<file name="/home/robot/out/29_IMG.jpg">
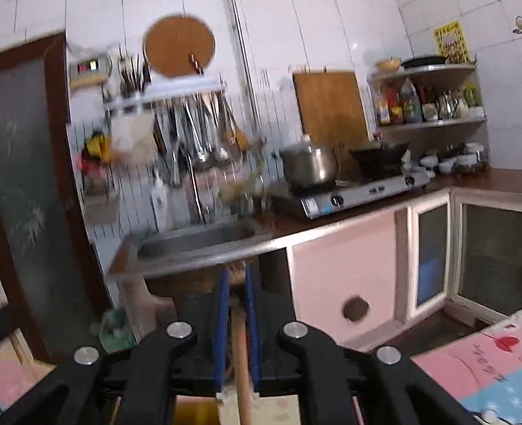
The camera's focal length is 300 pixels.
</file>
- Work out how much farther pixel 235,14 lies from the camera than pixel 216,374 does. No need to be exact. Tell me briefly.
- Looks like 130 cm.
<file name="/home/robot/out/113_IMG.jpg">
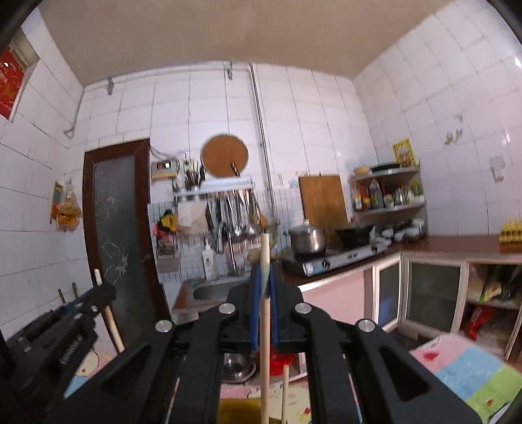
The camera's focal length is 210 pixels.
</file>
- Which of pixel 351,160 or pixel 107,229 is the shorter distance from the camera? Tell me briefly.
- Going with pixel 107,229.
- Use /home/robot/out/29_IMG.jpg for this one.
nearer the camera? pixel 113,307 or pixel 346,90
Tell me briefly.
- Pixel 113,307 is closer.
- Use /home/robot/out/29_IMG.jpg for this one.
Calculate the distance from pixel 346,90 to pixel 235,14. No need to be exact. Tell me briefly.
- roughly 77 cm
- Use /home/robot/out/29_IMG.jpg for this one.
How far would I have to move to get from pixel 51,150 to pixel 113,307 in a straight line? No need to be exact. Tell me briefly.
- That's roughly 88 cm.
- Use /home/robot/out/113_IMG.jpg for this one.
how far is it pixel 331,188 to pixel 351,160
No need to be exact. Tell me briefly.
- About 44 cm, straight-line.
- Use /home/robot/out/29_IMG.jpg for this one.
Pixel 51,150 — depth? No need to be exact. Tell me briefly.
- That's 121 cm.
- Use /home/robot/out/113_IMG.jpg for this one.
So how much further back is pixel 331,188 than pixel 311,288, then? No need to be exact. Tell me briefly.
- Estimated 75 cm.
